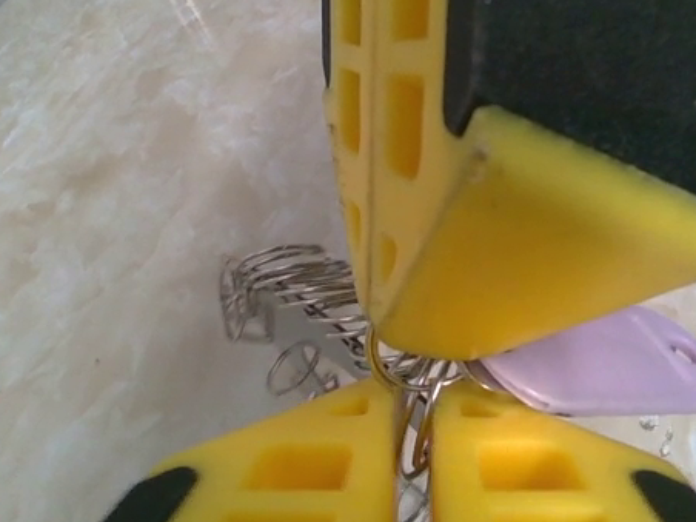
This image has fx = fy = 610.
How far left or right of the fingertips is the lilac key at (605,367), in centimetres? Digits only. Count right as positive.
+2.9
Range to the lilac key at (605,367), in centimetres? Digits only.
9.3
